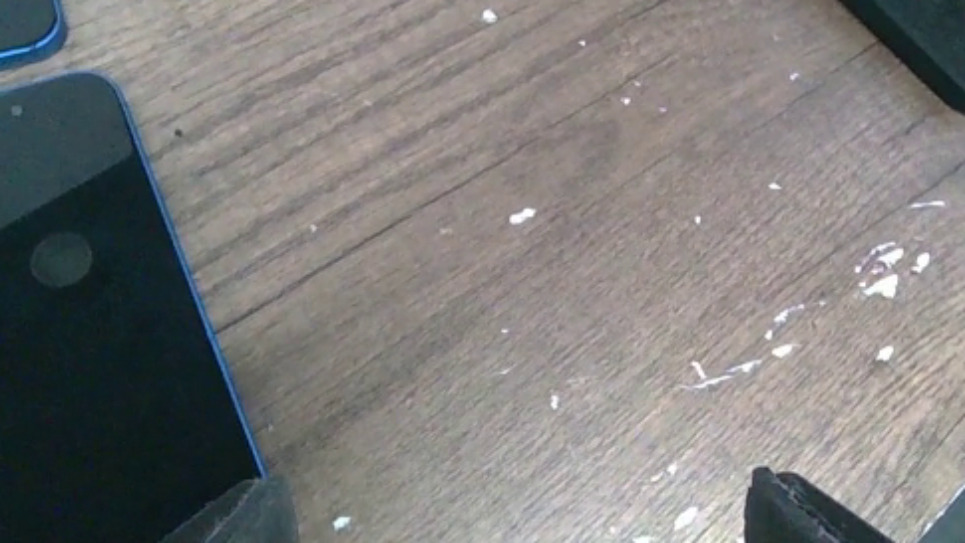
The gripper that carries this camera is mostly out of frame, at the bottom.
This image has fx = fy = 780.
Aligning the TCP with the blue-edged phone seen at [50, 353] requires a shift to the left.
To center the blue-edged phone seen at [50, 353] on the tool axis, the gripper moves 0.123 metres to the left and 0.041 metres down.
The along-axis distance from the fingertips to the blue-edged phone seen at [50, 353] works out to 0.100 metres.
